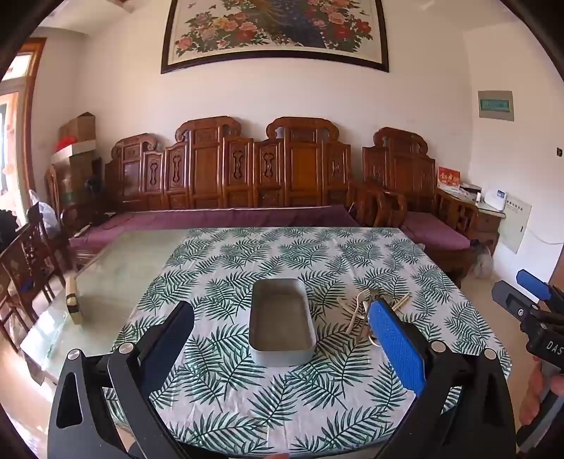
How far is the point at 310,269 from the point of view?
654mm

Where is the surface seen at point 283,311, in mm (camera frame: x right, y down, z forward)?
(5, 167, 492)

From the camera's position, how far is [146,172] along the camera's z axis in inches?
57.61

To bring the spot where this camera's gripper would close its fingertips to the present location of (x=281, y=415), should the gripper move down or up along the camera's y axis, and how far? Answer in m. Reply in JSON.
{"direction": "down", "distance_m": 0.249}

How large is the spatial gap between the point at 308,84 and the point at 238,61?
1.879ft

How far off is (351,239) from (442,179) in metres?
1.404

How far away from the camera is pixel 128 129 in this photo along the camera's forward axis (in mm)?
1353

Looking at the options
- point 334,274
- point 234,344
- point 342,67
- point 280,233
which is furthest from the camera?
point 342,67

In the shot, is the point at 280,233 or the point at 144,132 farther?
the point at 144,132

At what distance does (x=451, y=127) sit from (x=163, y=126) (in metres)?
2.517

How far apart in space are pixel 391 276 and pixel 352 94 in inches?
55.70

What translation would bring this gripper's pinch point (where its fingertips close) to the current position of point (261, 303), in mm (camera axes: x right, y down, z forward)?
(-48, 120, 382)

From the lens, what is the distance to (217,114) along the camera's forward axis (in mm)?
1378

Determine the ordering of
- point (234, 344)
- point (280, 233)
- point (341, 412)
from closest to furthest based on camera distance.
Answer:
point (341, 412)
point (234, 344)
point (280, 233)

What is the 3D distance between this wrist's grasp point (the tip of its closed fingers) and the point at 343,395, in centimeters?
30.9

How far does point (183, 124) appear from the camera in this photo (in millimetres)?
1364

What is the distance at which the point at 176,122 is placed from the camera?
1.379 m

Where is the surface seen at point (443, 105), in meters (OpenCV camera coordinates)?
(1.460, -1.218, 1.249)

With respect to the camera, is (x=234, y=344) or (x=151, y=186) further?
(x=151, y=186)

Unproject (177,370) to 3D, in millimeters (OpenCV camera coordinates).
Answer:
(-201, 251, 330)

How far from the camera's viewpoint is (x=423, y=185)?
148.1 cm

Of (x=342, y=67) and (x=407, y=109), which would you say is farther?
(x=407, y=109)

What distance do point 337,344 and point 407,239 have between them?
2.138 ft

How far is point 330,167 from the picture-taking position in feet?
4.843

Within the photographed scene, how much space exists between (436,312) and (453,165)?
1.795 meters

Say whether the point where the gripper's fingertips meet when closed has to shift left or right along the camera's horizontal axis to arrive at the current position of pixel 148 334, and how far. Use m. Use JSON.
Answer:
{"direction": "left", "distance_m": 0.059}

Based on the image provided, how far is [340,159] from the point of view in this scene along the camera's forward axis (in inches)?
57.52
